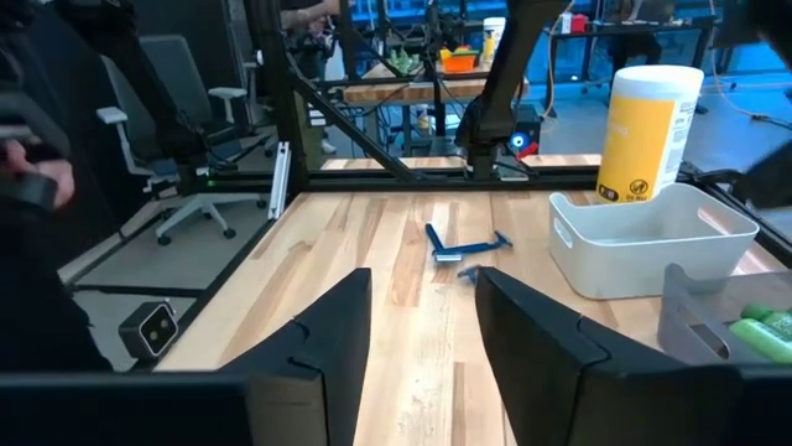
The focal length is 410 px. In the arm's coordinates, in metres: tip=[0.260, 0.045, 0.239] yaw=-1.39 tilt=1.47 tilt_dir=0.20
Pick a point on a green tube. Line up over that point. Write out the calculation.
Green tube: pixel (757, 335)
Spot straight below the gripper: below the picture
Error right in the picture: about 0.298 m
Error up in the picture: about 0.195 m
Picture right, in the arm's axes = (cos(yaw), sin(yaw)) = (cos(-1.39), sin(-1.39)) = (0.180, -0.984)
Picture up, in the arm's axes = (-sin(yaw), cos(yaw)) = (0.984, 0.180)
Move = error right * picture right + error up * picture up = 0.298 * (0.180, -0.984) + 0.195 * (0.984, 0.180) = (0.246, -0.258) m
Target = tip + move = (0.260, 0.045) + (0.246, -0.258) = (0.506, -0.213) m
Length of the move = sqrt(0.246^2 + (-0.258)^2) = 0.356 m
Lined up to begin with (within 0.02 m)? 0.356 >= 0.02, so no
